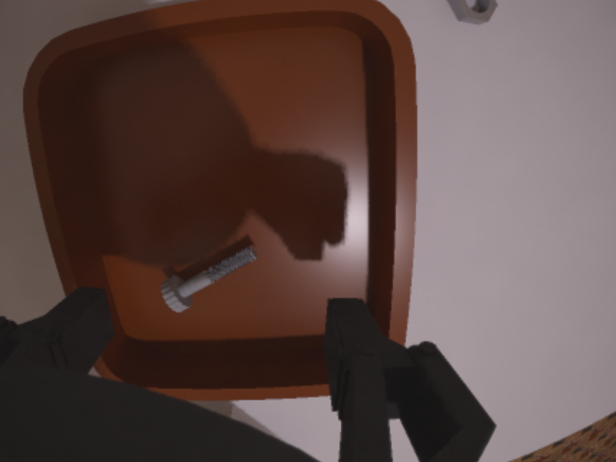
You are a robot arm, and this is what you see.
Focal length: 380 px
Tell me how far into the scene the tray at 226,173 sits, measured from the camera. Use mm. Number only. 138
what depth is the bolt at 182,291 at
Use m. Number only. 0.142
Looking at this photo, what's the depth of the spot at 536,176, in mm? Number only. 148
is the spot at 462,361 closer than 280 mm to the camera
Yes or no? yes
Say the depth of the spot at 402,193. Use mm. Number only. 118
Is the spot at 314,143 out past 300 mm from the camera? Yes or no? no
